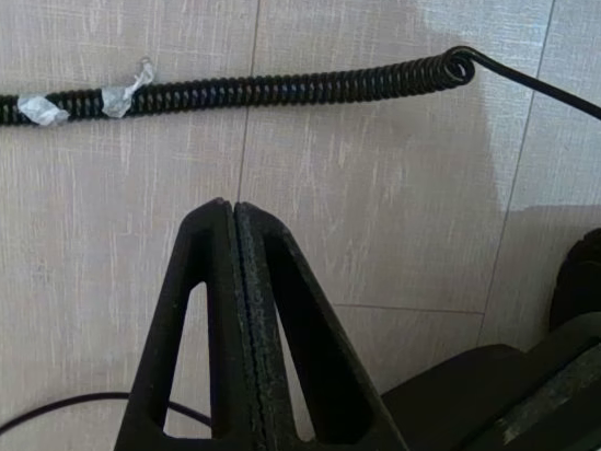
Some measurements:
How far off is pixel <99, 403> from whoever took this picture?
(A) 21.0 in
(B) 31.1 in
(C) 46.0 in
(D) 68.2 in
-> A
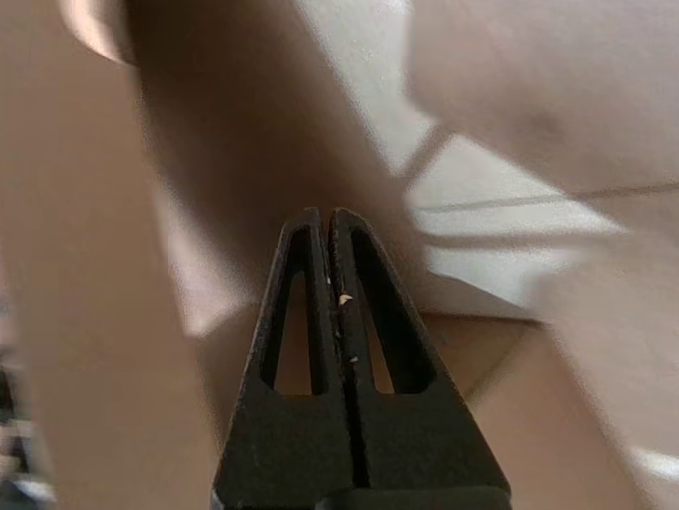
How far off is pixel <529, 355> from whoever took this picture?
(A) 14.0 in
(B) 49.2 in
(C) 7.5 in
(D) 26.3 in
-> C
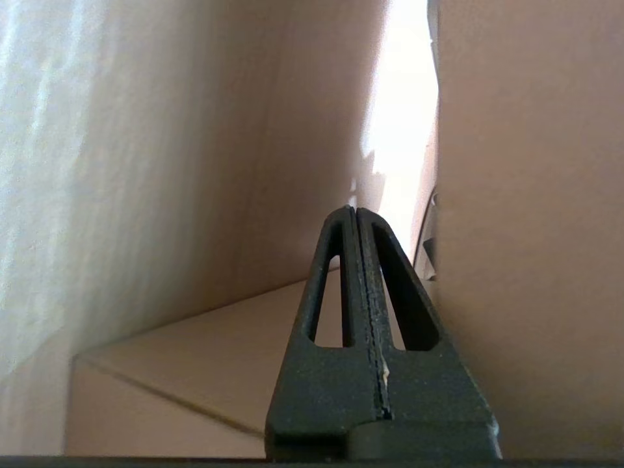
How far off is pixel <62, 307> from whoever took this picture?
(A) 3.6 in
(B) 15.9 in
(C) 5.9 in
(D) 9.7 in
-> C
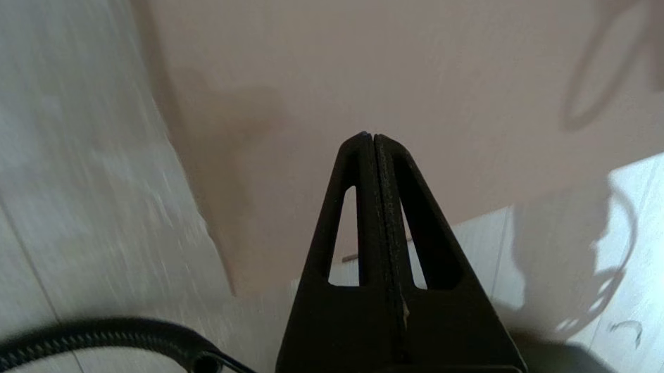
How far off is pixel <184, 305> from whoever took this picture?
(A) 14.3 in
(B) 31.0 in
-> A
